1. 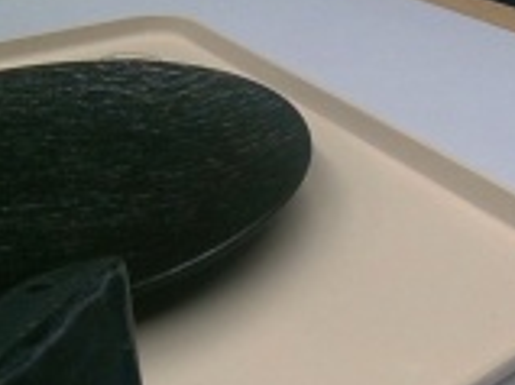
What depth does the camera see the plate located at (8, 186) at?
about 0.314 m
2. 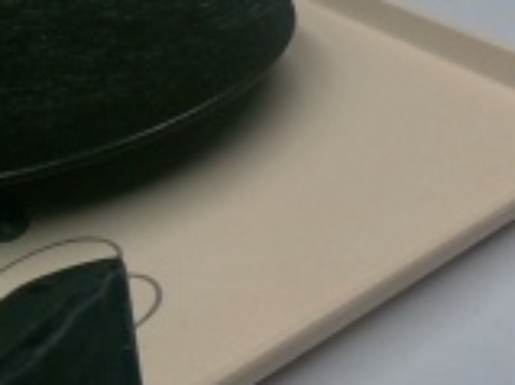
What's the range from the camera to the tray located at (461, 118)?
about 0.242 m
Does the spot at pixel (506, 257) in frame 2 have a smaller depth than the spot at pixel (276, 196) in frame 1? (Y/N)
Y
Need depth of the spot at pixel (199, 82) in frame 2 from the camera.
about 0.259 m
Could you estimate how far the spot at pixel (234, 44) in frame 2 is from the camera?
about 0.281 m
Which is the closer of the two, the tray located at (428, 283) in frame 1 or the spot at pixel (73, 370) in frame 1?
the spot at pixel (73, 370) in frame 1
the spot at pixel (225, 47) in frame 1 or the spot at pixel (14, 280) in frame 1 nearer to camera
the spot at pixel (14, 280) in frame 1
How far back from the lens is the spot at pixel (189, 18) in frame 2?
about 0.316 m
